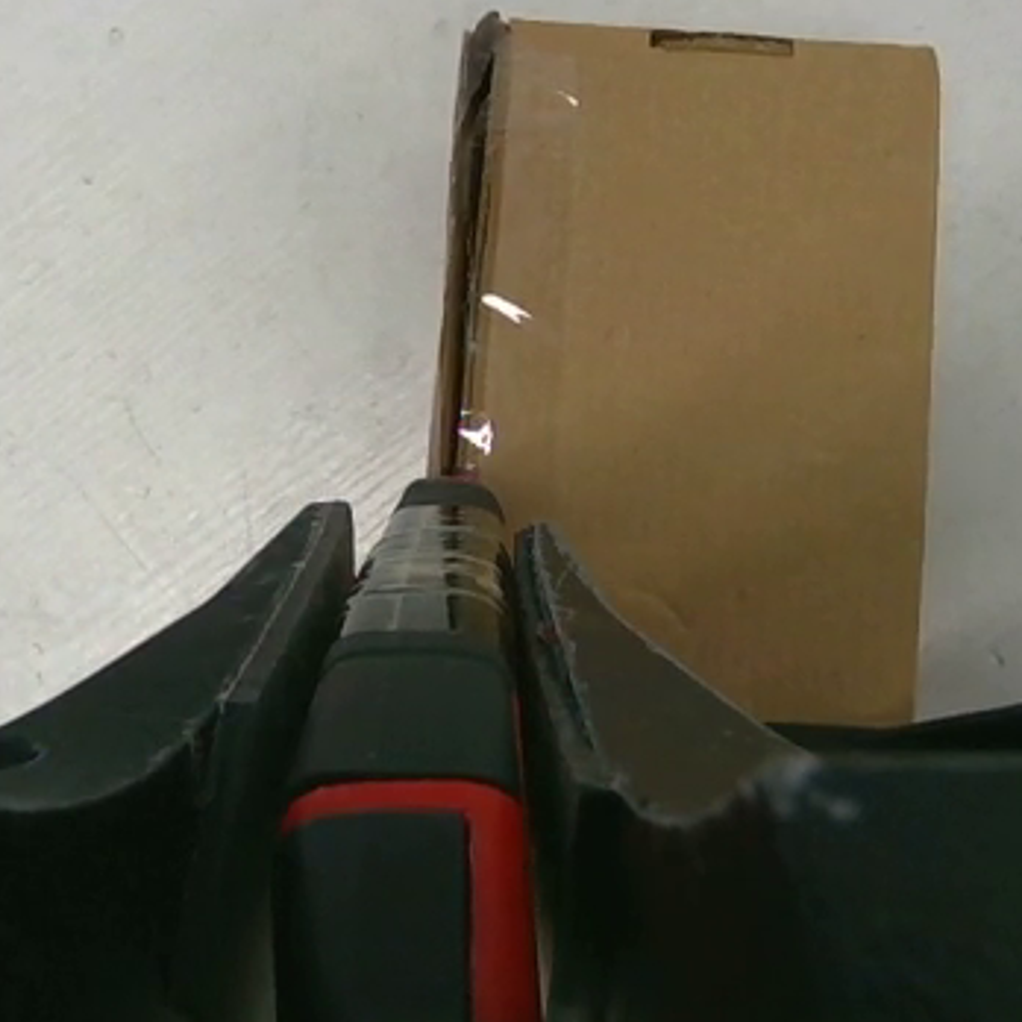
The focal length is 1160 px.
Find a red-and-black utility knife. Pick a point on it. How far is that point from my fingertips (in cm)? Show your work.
Where the fingertips would meet: pixel (430, 543), depth ≈ 14.9 cm
Red-and-black utility knife: pixel (406, 976), depth ≈ 7.3 cm
Ahead = object depth - fingertip depth = 7.3 - 14.9 = -7.6 cm
Right of the fingertips ≈ 0.1 cm
Down from the fingertips ≈ 1.9 cm
Distance = √(ahead² + right² + down²) = √((-7.6)² + 0.1² + 1.9²) = 7.8 cm
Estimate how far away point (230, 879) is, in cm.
7.9
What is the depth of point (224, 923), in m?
0.078
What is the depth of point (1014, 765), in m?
0.033
